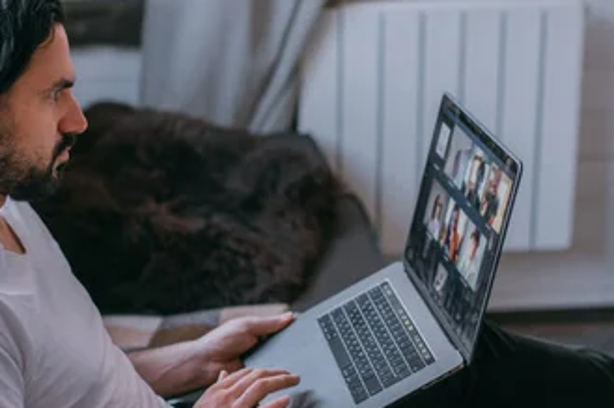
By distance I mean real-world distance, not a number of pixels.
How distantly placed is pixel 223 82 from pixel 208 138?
24cm

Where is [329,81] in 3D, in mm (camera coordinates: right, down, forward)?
(47, -261, 2955)

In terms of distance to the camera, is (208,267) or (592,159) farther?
(592,159)

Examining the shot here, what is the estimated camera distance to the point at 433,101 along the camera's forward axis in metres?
2.98

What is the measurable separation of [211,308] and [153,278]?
4.4 inches

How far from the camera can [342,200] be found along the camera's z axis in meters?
2.75

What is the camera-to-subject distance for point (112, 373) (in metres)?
1.59

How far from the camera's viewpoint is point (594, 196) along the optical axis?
321cm

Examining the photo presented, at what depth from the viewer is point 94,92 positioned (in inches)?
119

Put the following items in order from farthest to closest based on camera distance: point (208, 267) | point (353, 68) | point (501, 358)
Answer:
point (353, 68)
point (208, 267)
point (501, 358)

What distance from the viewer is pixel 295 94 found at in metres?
2.97

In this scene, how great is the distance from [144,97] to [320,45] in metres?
0.39

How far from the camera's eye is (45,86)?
1491 mm

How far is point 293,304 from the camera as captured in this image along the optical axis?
7.62ft

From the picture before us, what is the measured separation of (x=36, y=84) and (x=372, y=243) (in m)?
1.14

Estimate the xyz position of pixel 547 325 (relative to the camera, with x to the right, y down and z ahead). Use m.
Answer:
(0.56, 0.28, 3.24)

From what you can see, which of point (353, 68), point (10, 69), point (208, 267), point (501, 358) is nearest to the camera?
point (10, 69)

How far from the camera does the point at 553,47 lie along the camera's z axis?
9.71 feet

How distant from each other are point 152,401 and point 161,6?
1.41 metres

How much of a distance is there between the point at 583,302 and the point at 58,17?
80.6 inches

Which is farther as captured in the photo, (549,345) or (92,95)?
(92,95)

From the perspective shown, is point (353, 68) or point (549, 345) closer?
point (549, 345)

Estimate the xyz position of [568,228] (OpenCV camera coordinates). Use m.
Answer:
(0.58, 0.05, 3.09)
